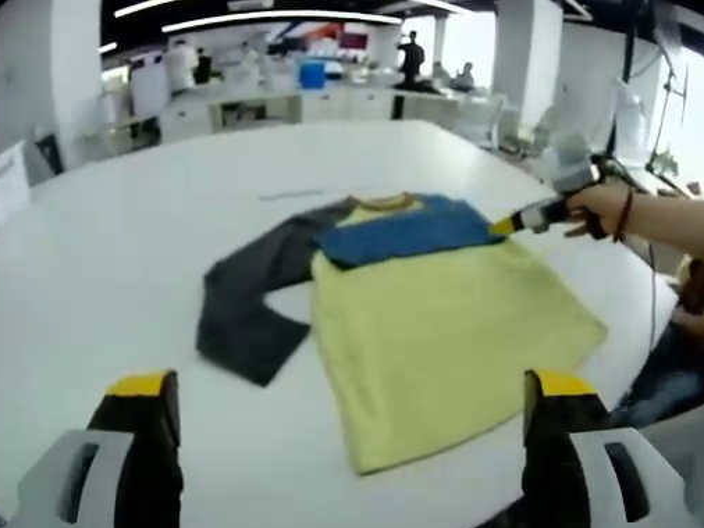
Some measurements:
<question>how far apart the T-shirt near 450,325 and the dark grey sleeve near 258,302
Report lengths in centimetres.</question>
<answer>21.9 centimetres</answer>
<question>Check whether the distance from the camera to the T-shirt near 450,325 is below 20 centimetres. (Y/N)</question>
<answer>N</answer>
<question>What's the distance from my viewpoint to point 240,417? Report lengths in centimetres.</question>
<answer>22.1 centimetres</answer>
